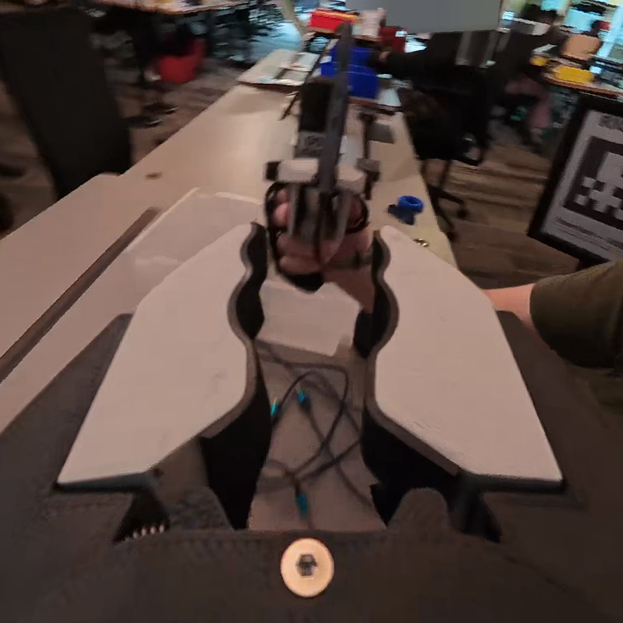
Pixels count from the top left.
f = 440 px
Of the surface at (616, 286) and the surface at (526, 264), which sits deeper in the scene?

the surface at (526, 264)

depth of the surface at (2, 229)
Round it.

1.9 m

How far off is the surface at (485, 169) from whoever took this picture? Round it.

3.6 m

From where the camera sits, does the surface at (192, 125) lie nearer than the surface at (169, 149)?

no

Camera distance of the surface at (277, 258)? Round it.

0.4 m

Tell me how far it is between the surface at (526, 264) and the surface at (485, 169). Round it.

1.6 m

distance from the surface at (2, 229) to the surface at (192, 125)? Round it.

1.1 m

